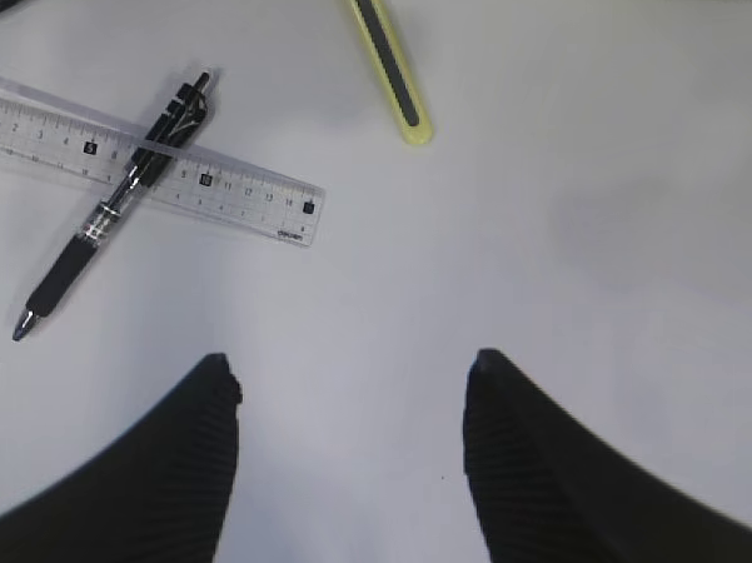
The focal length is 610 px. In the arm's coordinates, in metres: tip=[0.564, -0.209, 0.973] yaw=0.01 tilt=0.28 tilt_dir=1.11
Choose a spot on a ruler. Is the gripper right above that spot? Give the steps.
Ruler: at (10, 133)
Where the gripper would land: (293, 227)
Offset right in the image ≈ -0.119 m
Offset up in the image ≈ 0.045 m
Image right, in the arm's axes = (cos(yaw), sin(yaw)) = (cos(0.01), sin(0.01)) = (1.000, 0.010)
Image up, in the arm's axes = (-sin(yaw), cos(yaw)) = (-0.010, 1.000)
Move = offset right × image right + offset up × image up = -0.119 × (1.000, 0.010) + 0.045 × (-0.010, 1.000) = (-0.119, 0.044) m
New position = tip + move = (0.564, -0.209) + (-0.119, 0.044) = (0.445, -0.165) m
Distance to move = √((-0.119)² + 0.044²) = 0.127 m
Lined up (within 0.02 m)? 0.127 ≥ 0.02, so no
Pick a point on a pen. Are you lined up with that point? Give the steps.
Pen: at (183, 116)
Where the gripper would land: (293, 227)
Offset right in the image ≈ -0.048 m
Offset up in the image ≈ 0.052 m
Image right, in the arm's axes = (cos(yaw), sin(yaw)) = (cos(0.01), sin(0.01)) = (1.000, 0.010)
Image up, in the arm's axes = (-sin(yaw), cos(yaw)) = (-0.010, 1.000)
Move = offset right × image right + offset up × image up = -0.048 × (1.000, 0.010) + 0.052 × (-0.010, 1.000) = (-0.049, 0.052) m
New position = tip + move = (0.564, -0.209) + (-0.049, 0.052) = (0.515, -0.157) m
Distance to move = √((-0.049)² + 0.052²) = 0.071 m
Lined up (within 0.02 m)? 0.071 ≥ 0.02, so no
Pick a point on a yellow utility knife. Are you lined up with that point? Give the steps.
Yellow utility knife: at (389, 60)
Where the gripper would land: (293, 227)
Offset right in the image ≈ 0.047 m
Offset up in the image ≈ 0.079 m
Image right, in the arm's axes = (cos(yaw), sin(yaw)) = (cos(0.01), sin(0.01)) = (1.000, 0.010)
Image up, in the arm's axes = (-sin(yaw), cos(yaw)) = (-0.010, 1.000)
Move = offset right × image right + offset up × image up = 0.047 × (1.000, 0.010) + 0.079 × (-0.010, 1.000) = (0.046, 0.079) m
New position = tip + move = (0.564, -0.209) + (0.046, 0.079) = (0.610, -0.130) m
Distance to move = √(0.046² + 0.079²) = 0.091 m
Lined up (within 0.02 m)? 0.091 ≥ 0.02, so no
